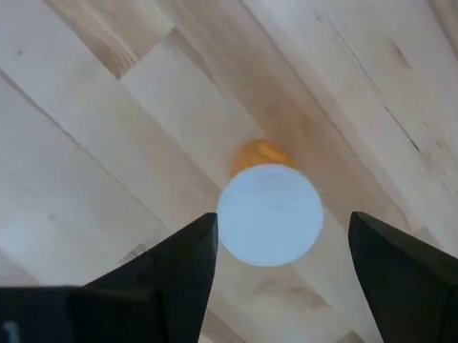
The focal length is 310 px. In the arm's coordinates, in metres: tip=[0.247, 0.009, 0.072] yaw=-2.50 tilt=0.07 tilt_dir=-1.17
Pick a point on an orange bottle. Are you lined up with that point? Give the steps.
Orange bottle: at (270, 211)
Going straight down, the gripper lands at: (284, 216)
Gap right in the image: about -0.005 m
Gap up in the image: about 0.001 m
Image right, in the arm's axes = (cos(yaw), sin(yaw)) = (cos(-2.50), sin(-2.50)) = (-0.801, -0.598)
Image up, in the arm's axes = (-sin(yaw), cos(yaw)) = (0.598, -0.801)
Move = gap right * image right + gap up * image up = -0.005 * (-0.801, -0.598) + 0.001 * (0.598, -0.801) = (0.005, 0.002) m
New position = tip + move = (0.247, 0.009) + (0.005, 0.002) = (0.252, 0.011) m
Length of the move = sqrt(0.005^2 + 0.002^2) = 0.005 m
Lined up (within 0.02 m)? 0.005 < 0.02, so yes
